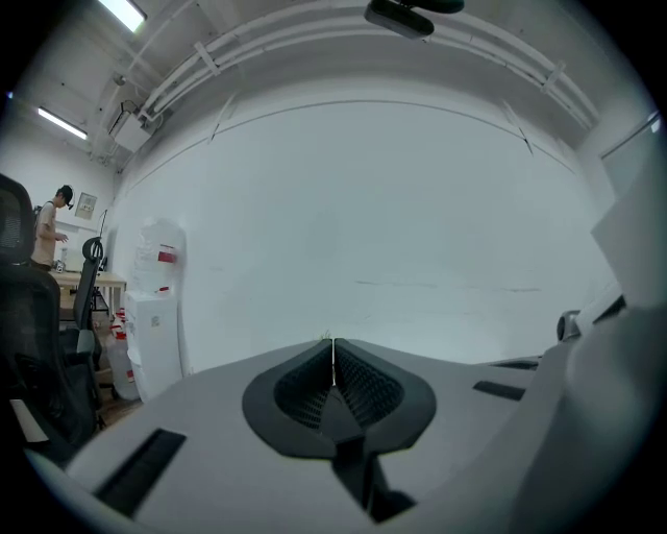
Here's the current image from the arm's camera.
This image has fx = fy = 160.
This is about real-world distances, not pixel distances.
Input: Could you work out the distance between the spot at (232, 281) and the spot at (425, 139)?
Output: 1182 millimeters
Input: what is the distance from camera to the spot at (232, 281) minus the distance to the spot at (375, 330)
Output: 130 millimeters
Input: Is the spot at (281, 354) more distant from the camera than 1000 millimeters? Answer yes or no.
Output: No
Input: If I'm looking through this camera, how far away is the spot at (350, 364)?
Output: 86 millimeters
Input: Relative to the spot at (425, 139), how far back does the spot at (189, 227) sit?
Output: 199 millimeters
Input: In this picture, how far from the camera is the spot at (463, 266)?
Output: 517 millimeters
